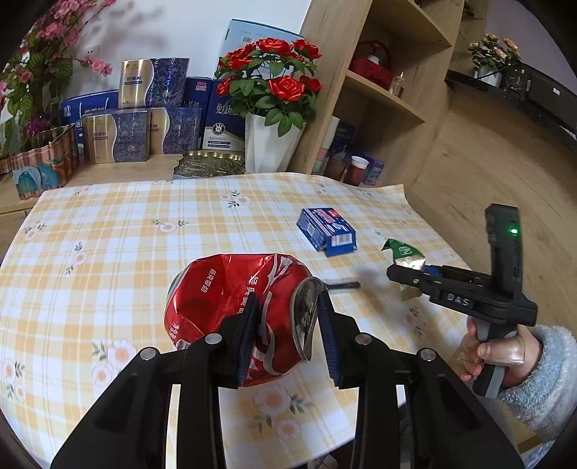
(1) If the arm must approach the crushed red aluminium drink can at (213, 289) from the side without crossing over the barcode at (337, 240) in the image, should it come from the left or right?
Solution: left
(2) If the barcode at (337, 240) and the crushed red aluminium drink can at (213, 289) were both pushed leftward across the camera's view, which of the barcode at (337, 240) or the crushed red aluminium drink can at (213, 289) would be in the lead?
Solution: the crushed red aluminium drink can
